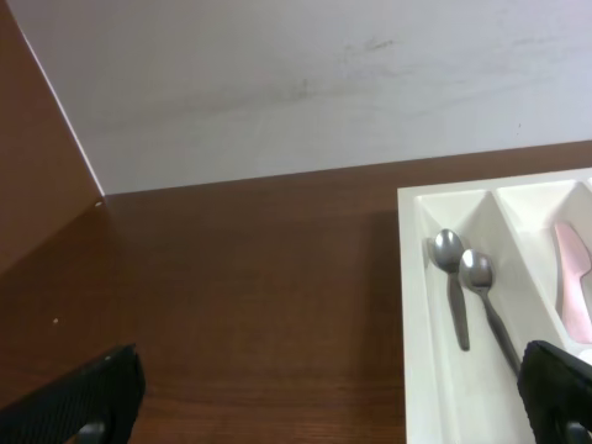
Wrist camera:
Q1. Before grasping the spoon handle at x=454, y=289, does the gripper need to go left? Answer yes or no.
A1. no

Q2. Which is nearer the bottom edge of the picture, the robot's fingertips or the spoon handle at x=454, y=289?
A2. The robot's fingertips are closer to the bottom edge than the spoon handle at x=454, y=289.

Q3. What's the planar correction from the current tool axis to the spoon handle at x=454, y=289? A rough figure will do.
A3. Shift 4 inches right and 5 inches down.

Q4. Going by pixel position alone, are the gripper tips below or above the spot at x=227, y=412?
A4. In the frame, the gripper tips are above the spot at x=227, y=412.

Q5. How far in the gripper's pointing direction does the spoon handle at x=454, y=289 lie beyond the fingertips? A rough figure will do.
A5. Something like 9 inches.

